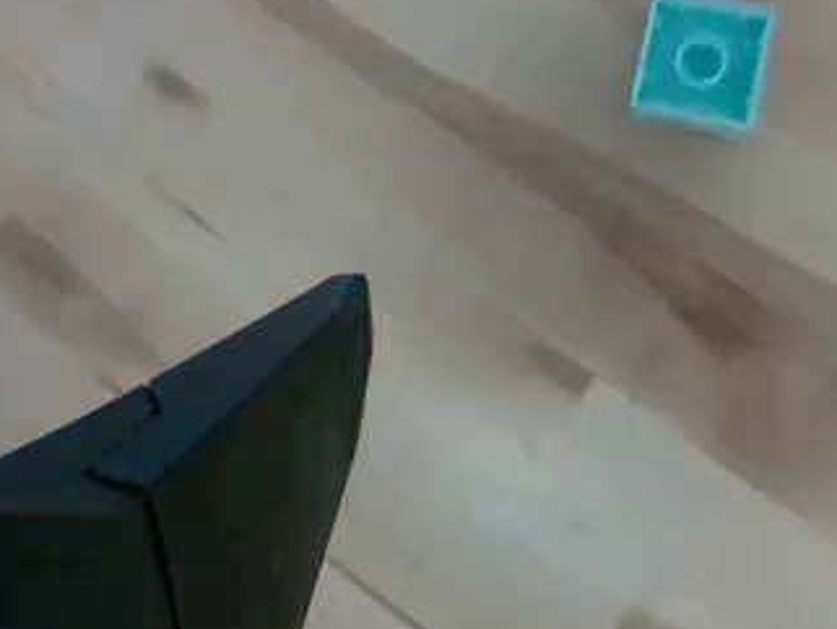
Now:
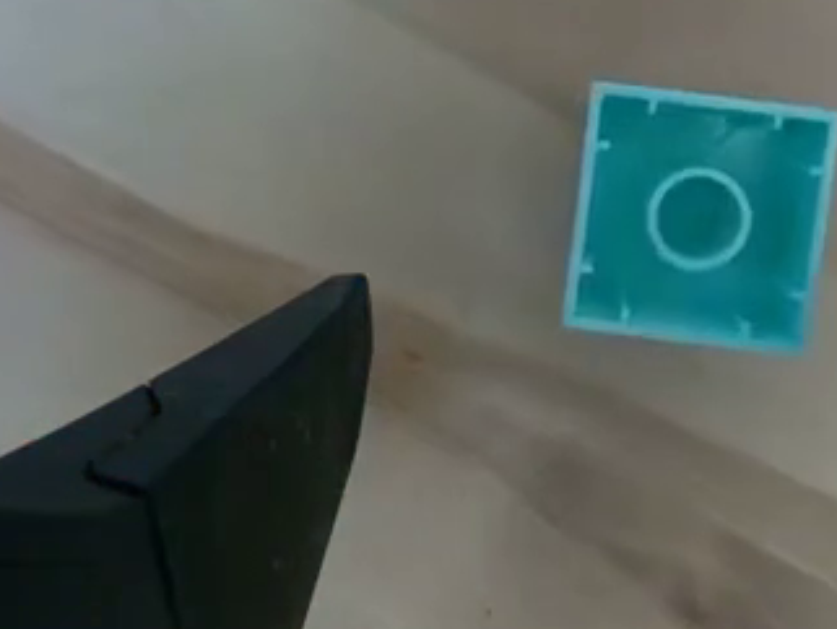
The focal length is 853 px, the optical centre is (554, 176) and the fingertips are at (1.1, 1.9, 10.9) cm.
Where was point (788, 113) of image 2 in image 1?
[747, 14]
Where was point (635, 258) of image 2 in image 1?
[669, 79]
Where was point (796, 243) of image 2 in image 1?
[749, 76]
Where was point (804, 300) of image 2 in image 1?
[752, 103]
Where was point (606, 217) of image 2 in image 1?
[655, 59]
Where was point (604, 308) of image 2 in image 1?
[653, 101]
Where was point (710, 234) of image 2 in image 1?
[707, 70]
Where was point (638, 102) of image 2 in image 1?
[673, 9]
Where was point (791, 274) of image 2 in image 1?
[746, 91]
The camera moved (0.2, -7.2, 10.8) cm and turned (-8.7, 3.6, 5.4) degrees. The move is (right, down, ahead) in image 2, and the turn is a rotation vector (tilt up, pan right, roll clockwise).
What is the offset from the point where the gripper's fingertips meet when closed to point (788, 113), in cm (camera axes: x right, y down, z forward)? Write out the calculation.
Same point in image 1: (747, 14)
Lens distortion: small
Without the rotation = (747, 14) rotated by (8.7, -3.6, -5.4) degrees = (676, -138)
Parallax in y = -138 - 113 = -251 px
Pixels from centre = -138 - 176 = -314 px
Depth = (focal length * move down - pixels from centre * move ahead) / parallax = (853 * (-7.2) - (-314) * 10.8) / (-251) = (-6141.6 - (-3391.2)) / (-251) = -2750.4 / (-251) = 11.0 cm
Right of the camera = (x - centre x) * depth / focal length = (788 - 554) * 11.0 / 853 = 3.0 cm
Down from the camera = (y - centre y) * depth / focal length = (113 - 176) * 11.0 / 853 = -0.8 cm
Offset = (right, down, depth) - fingertips = (3.0, -0.8, 11.0) - (1.1, 1.9, 10.9) = (1.9, -2.7, 0.1) cm
Is that point where the fingertips would close? no
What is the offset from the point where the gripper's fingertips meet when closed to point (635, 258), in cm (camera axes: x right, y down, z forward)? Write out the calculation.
Same point in image 1: (669, 79)
Lens distortion: small
Without the rotation = (669, 79) rotated by (8.7, -3.6, -5.4) degrees = (601, -63)
Parallax in y = -63 - 258 = -321 px
Pixels from centre = -63 - 176 = -239 px
Depth = (focal length * move down - pixels from centre * move ahead) / parallax = (853 * (-7.2) - (-239) * 10.8) / (-321) = (-6141.6 - (-2581.2)) / (-321) = -3560.4 / (-321) = 11.1 cm
Right of the camera = (x - centre x) * depth / focal length = (635 - 554) * 11.1 / 853 = 1.1 cm
Down from the camera = (y - centre y) * depth / focal length = (258 - 176) * 11.1 / 853 = 1.1 cm
Offset = (right, down, depth) - fingertips = (1.1, 1.1, 11.1) - (1.1, 1.9, 10.9) = (0.0, -0.8, 0.2) cm
Is that point where the fingertips would close? yes
